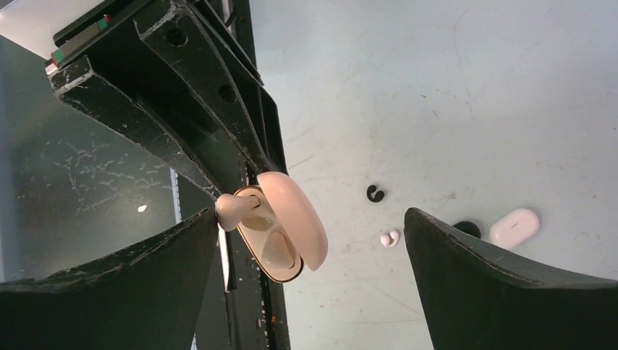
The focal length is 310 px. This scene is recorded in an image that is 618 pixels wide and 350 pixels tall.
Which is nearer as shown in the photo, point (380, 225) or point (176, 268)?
point (176, 268)

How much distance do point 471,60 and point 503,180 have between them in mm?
181

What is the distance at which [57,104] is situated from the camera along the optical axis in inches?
21.28

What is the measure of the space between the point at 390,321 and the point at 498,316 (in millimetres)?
436

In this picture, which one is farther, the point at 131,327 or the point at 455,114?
the point at 455,114

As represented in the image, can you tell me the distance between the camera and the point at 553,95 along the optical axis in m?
0.439

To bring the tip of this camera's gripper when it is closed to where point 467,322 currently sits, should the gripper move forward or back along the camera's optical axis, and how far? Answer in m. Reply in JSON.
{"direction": "back", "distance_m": 0.061}

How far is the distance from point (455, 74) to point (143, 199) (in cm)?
52.6

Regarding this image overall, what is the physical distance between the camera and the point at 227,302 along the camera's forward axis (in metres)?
0.493

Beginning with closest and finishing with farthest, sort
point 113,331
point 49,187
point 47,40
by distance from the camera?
point 113,331 < point 47,40 < point 49,187

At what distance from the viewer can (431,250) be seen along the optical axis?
0.373 feet

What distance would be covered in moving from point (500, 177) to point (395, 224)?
16.3 cm

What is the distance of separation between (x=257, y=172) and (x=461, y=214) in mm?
379

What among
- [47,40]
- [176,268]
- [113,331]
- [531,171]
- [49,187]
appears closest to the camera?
[113,331]

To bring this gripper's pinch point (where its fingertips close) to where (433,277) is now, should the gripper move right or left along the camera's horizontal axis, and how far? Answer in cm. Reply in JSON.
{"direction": "right", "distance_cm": 4.5}

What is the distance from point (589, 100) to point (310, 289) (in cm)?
48.1

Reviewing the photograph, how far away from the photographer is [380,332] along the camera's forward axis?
46.4 cm

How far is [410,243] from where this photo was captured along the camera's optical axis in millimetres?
139

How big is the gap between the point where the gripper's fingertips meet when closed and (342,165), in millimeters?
332

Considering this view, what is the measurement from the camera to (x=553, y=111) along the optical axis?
439 mm

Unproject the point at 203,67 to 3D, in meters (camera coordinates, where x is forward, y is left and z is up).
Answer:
(0.136, 0.047, 0.047)

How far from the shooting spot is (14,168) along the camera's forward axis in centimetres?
55.1

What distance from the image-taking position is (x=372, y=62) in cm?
47.4

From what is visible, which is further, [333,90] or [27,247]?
[27,247]

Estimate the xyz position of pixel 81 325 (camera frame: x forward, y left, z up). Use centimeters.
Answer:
(6.2, 4.6, -3.0)

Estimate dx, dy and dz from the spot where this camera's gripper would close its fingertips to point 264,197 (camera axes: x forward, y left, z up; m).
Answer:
(0.007, 0.023, 0.007)

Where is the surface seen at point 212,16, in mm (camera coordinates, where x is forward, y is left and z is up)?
(151, 48, 77)
